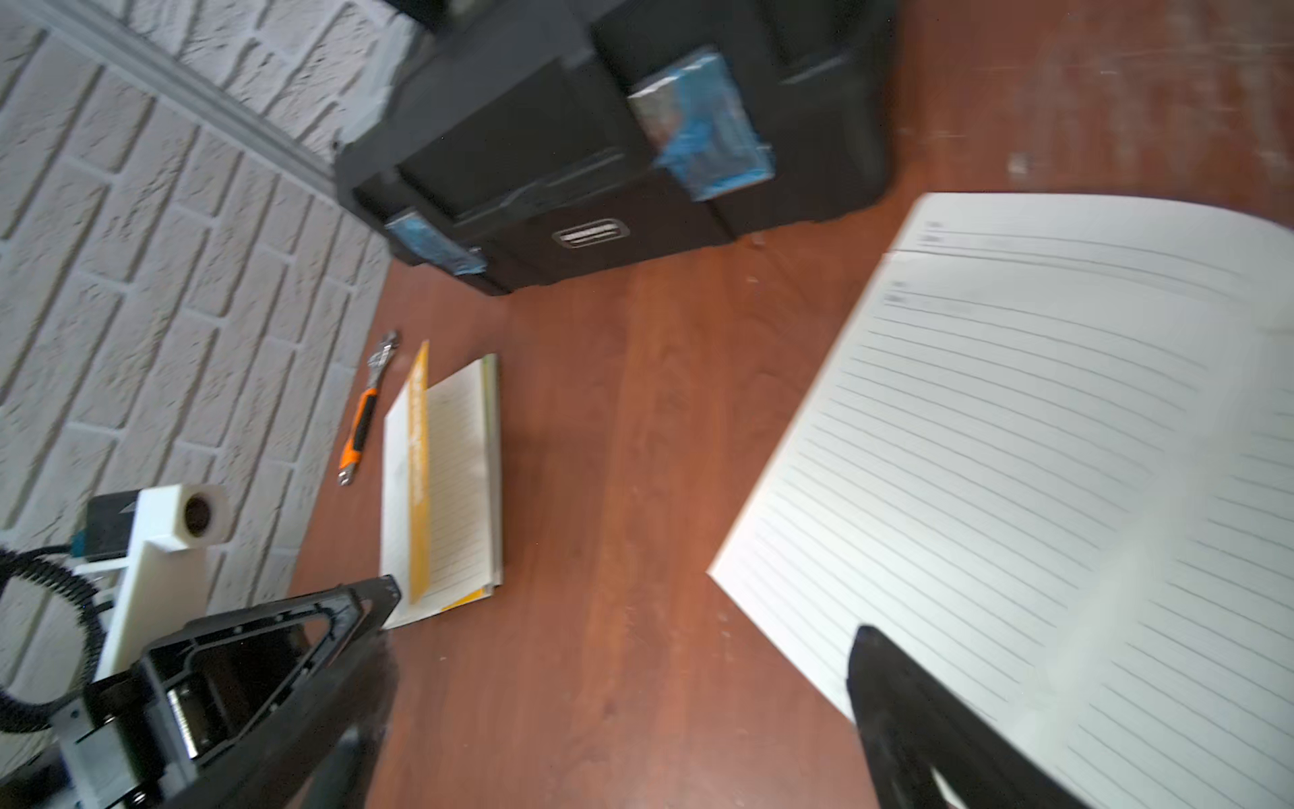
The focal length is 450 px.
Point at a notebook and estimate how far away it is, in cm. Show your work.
Location: (442, 478)
Opposite edges: (438, 383), (442, 611)
Apparent size = √((442 − 438)² + (611 − 383)²) = 228 px
Actual size ≈ 20.2 cm
Distance from the camera = focal length × actual size / apparent size = 450 × 20.2 / 228 = 39.9 cm
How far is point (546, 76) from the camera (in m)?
0.225
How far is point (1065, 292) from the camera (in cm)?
20.3
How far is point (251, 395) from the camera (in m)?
0.640
